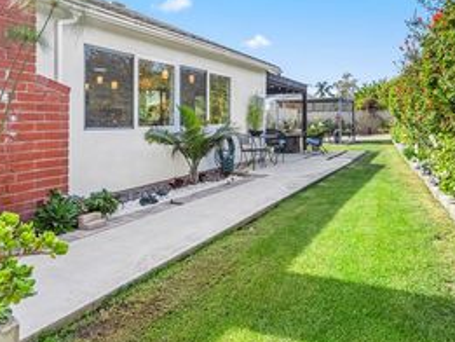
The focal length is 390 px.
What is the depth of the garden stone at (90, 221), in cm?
569.1
